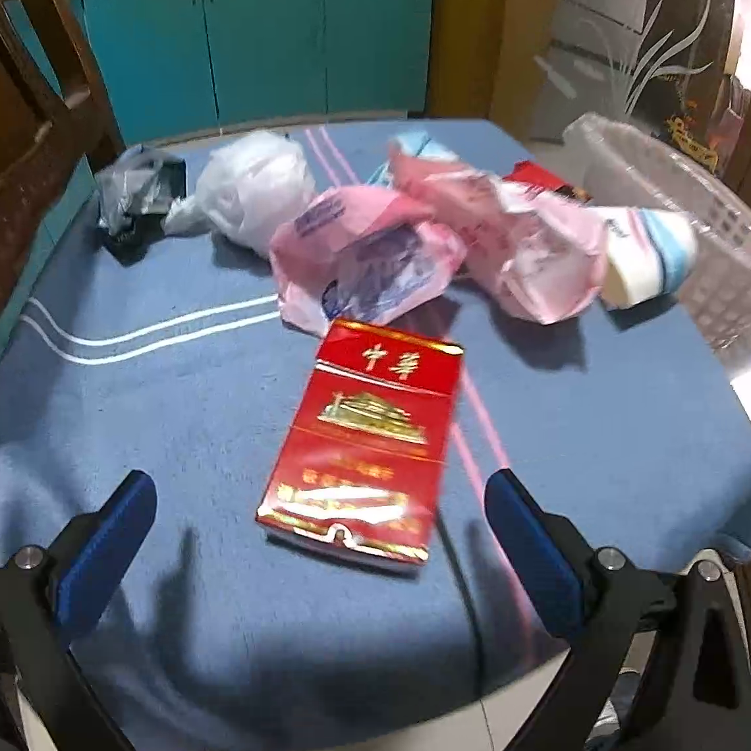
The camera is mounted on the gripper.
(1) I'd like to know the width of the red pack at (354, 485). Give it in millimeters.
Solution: Around 53 mm, I'd say.
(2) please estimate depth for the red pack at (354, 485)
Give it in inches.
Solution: Close to 5 in.
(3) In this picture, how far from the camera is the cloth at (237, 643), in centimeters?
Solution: That's 11 cm.
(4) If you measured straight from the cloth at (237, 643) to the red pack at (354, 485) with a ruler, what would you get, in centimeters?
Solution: About 7 cm apart.
